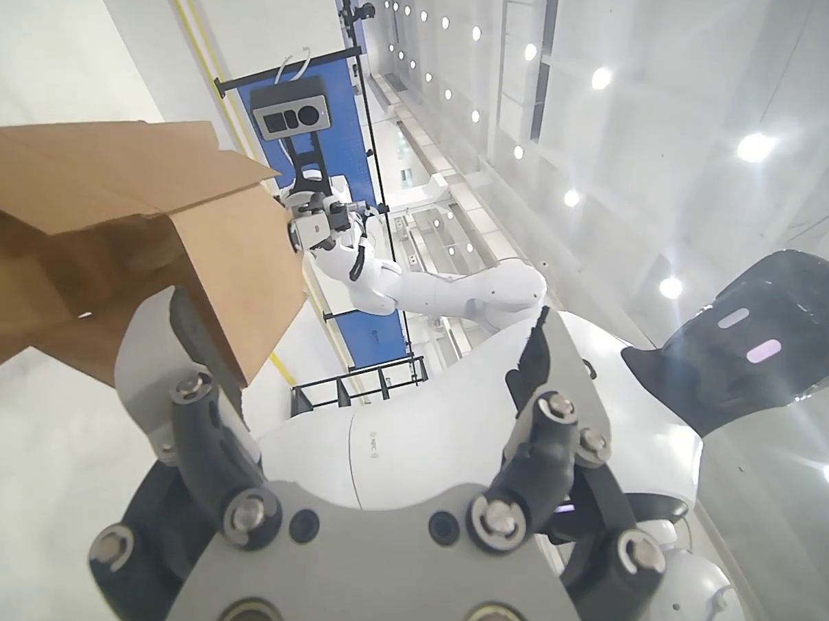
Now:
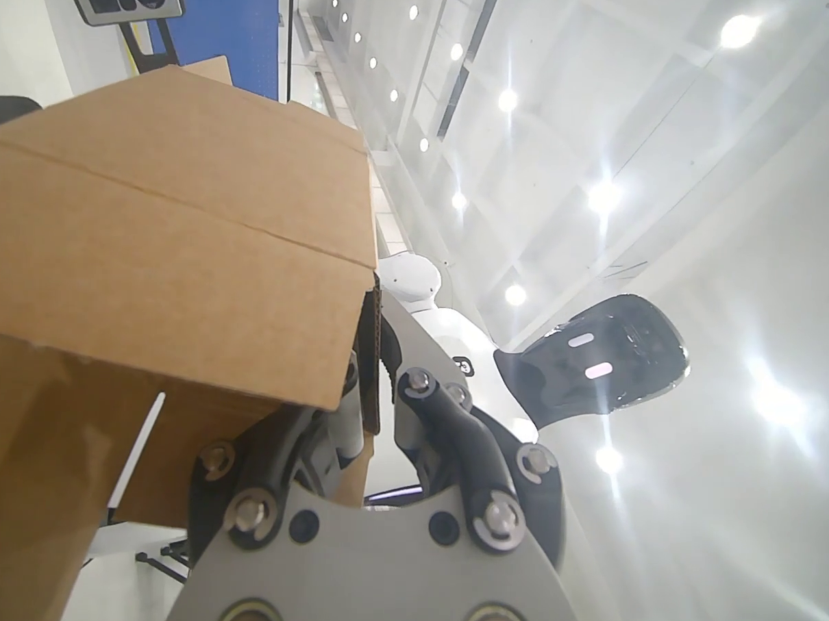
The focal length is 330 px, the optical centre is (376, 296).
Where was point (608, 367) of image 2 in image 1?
[775, 345]
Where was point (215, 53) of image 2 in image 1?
hidden
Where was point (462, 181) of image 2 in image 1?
[572, 177]
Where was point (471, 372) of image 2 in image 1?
[592, 375]
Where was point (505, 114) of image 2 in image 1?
[603, 93]
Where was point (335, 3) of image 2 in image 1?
[401, 55]
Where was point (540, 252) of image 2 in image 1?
[690, 230]
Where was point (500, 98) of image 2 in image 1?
[593, 80]
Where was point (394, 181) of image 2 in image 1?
[495, 197]
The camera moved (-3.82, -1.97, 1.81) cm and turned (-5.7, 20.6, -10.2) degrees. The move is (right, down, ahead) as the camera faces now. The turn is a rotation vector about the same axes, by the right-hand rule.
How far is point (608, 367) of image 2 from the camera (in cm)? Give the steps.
In image 1: (775, 345)
Lens distortion: too large to triangulate
Depth ≈ 47.9 cm
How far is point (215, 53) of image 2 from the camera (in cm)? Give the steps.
In image 1: hidden, so can't triangulate
Depth ≈ 240.8 cm
